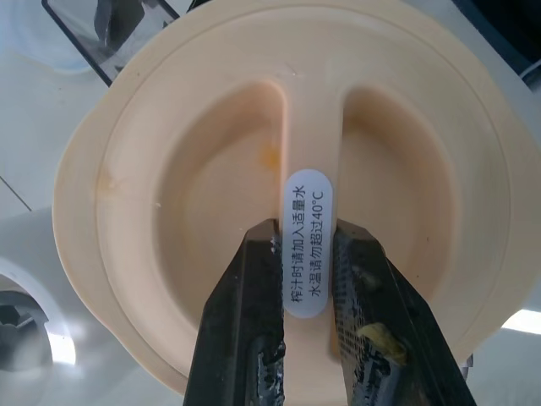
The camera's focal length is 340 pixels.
the lid at pixel <203, 170> range from camera: 4.4 inches
estimated depth of the point at <260, 68>: 3.8 inches
the point at <325, 91> observed depth: 3.8 inches
3D distance between the point at <199, 43> and the lid at pixel <203, 170>: 1.5 inches
the point at <517, 139> camera range: 3.9 inches
camera-to-point at <443, 167> distance: 4.0 inches
lens-to-point at <199, 43> distance: 3.9 inches
